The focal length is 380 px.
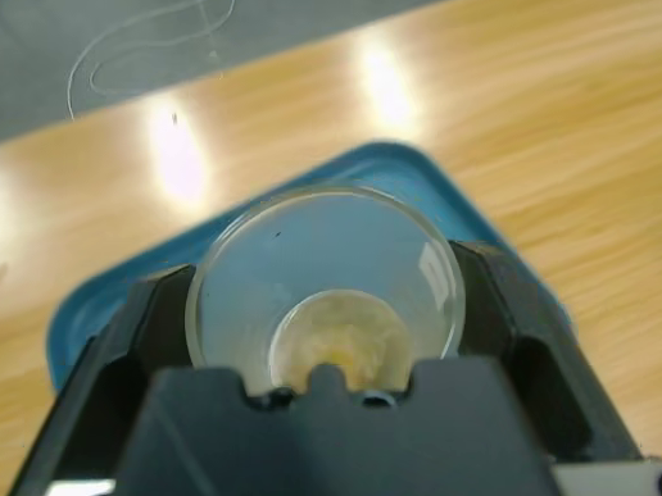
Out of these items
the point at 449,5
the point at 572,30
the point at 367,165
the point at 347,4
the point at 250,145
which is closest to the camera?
the point at 367,165

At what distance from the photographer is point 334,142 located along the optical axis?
25.6 cm

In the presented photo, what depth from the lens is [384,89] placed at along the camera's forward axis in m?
0.274

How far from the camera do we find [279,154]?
25.5 cm

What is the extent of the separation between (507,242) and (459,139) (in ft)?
0.266

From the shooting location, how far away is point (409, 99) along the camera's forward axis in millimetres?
267

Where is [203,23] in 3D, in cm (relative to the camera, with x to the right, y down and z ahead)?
(-52.2, -91.0, 163.6)

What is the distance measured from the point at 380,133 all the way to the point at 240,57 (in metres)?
1.458

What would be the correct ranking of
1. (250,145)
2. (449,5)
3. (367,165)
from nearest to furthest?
(367,165)
(250,145)
(449,5)

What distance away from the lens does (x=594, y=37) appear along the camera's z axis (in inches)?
11.06

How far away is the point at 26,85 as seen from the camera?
159.2 cm

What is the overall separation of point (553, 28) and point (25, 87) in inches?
78.10

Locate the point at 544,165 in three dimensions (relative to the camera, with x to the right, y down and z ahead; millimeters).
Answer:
(125, -48, 233)

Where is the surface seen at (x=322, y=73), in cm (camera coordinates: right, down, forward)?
(-0.6, -12.4, 28.7)

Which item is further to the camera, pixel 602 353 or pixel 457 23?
pixel 457 23

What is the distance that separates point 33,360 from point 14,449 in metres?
0.046

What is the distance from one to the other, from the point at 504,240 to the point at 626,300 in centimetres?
6.5

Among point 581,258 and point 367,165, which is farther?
point 367,165

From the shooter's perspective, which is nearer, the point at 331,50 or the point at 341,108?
the point at 341,108

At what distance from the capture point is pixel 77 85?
1.550 meters

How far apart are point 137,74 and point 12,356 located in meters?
1.623

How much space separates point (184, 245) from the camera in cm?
22.0

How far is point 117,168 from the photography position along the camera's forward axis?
0.261 meters
